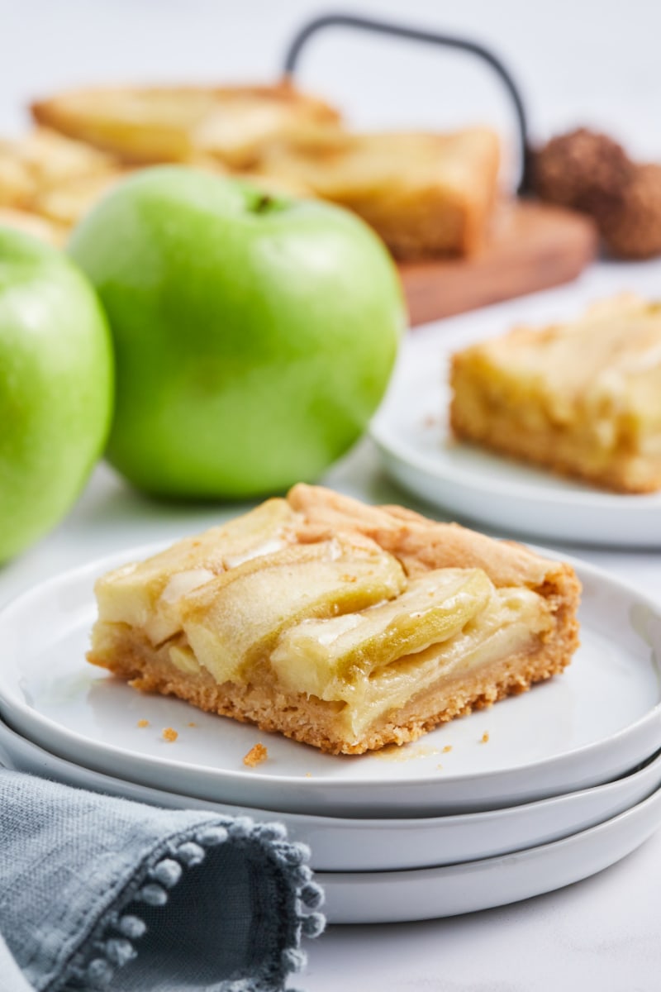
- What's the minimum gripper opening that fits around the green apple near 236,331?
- About 0.08 m.
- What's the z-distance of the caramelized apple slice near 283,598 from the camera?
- Depth: 0.40 m.
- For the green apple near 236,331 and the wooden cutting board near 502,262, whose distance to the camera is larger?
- It would be the wooden cutting board.
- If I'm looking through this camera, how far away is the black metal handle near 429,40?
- 0.76 m from the camera.
